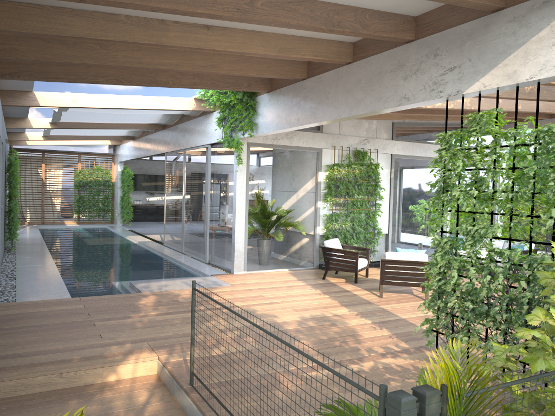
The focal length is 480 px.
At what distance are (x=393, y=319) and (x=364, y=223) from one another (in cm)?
464

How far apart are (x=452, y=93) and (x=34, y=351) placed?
495 cm

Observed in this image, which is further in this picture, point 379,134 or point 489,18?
point 379,134

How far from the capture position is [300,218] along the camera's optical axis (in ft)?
34.0

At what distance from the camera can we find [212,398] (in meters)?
3.91

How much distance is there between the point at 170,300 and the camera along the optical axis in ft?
23.8

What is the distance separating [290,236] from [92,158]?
64.0 ft

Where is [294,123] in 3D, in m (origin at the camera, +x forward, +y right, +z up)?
(7.59, 0.26, 1.34)

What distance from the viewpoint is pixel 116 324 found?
19.3 feet

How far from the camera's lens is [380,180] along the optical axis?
11.4 meters

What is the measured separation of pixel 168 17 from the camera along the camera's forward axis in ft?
16.5

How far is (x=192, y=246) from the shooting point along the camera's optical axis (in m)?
11.9

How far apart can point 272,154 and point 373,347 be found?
18.0 feet

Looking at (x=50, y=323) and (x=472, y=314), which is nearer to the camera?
(x=472, y=314)

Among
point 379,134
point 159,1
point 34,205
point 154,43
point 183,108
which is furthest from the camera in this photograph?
point 34,205

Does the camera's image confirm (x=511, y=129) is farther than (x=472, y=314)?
No

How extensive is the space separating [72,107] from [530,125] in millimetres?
11073

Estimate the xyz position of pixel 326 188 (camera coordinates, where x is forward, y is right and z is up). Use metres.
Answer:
(10.49, 1.07, 0.42)

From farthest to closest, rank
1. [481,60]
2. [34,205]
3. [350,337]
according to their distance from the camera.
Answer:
[34,205], [350,337], [481,60]

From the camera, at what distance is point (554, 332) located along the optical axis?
2.35 meters

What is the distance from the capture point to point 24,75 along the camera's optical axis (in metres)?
6.53

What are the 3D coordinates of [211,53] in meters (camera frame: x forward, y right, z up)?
(6.56, -0.90, 2.10)

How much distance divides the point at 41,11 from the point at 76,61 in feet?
3.98
